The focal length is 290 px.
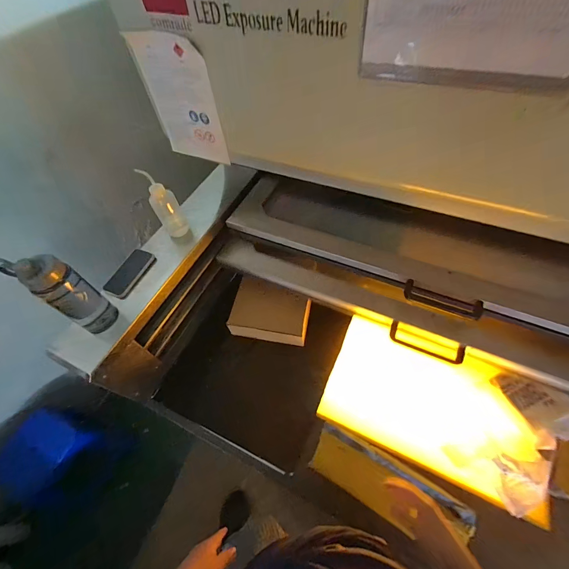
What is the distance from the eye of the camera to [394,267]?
3.629 ft

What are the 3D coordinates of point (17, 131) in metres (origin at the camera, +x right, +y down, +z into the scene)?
(-1.013, -0.582, 1.109)

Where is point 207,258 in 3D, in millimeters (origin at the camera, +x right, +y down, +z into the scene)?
(-263, -89, 992)

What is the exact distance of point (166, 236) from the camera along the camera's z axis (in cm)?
95.1

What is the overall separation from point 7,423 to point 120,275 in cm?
100.8

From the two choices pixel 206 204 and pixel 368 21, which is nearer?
pixel 368 21

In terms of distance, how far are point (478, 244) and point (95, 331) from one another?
3.820 ft

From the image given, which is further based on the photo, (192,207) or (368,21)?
(192,207)

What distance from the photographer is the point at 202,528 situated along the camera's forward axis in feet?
4.341

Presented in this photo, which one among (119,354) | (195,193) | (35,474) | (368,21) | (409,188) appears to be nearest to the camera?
(368,21)

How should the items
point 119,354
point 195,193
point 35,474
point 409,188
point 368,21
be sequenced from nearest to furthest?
point 368,21
point 409,188
point 119,354
point 195,193
point 35,474

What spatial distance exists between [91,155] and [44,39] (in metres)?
0.402

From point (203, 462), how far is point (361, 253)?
1.272m

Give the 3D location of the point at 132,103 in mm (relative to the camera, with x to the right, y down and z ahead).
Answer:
(-684, -817, 1318)

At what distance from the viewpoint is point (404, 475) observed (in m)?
0.777

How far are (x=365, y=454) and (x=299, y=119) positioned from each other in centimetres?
92.3

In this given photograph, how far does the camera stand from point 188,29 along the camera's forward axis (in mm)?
594

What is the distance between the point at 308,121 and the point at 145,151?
106.1cm

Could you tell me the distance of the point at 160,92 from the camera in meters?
0.740

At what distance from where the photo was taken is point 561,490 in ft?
2.514

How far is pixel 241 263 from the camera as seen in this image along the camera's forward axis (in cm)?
107.3

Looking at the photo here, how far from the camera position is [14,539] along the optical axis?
3.879 ft

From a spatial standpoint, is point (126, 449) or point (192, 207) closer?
point (192, 207)
